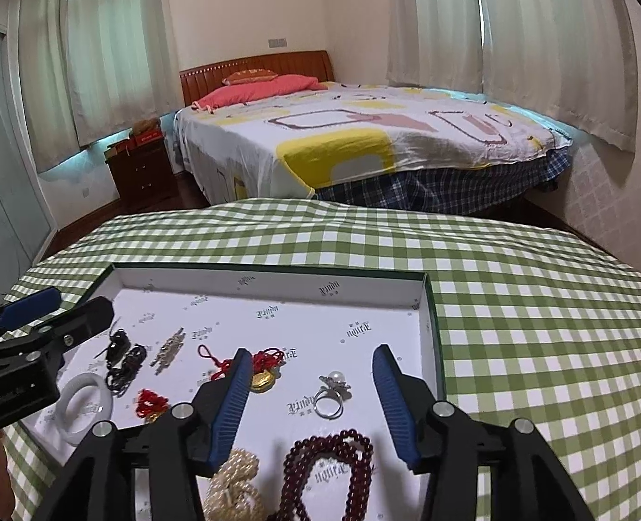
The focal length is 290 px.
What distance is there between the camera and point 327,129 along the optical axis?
508 millimetres

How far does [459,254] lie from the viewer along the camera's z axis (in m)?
0.272

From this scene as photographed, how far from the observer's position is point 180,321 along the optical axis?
0.233 metres

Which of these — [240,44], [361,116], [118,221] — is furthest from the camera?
[240,44]

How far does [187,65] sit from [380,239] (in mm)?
2426

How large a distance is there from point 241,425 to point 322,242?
0.191 meters

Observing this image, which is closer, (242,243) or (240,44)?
(242,243)

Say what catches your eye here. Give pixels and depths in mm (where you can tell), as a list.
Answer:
- cream bead strand [234,493]
- pearl ring [332,392]
- white-lined tray [269,286]: 240 mm
- green-and-white checked cloth [532,314]: 206 mm

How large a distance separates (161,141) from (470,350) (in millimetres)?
2120

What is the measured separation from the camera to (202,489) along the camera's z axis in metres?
0.118

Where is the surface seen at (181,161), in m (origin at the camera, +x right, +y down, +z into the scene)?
(-1.104, -0.816, 2.030)

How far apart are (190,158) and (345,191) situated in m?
1.280

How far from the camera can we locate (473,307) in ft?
0.726

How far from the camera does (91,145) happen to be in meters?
1.608

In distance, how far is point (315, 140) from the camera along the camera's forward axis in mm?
448

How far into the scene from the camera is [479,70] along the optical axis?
1170mm

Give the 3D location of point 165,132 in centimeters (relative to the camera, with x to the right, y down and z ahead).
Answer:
(-119.0, -103.4, 185.9)

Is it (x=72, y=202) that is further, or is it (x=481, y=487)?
(x=72, y=202)
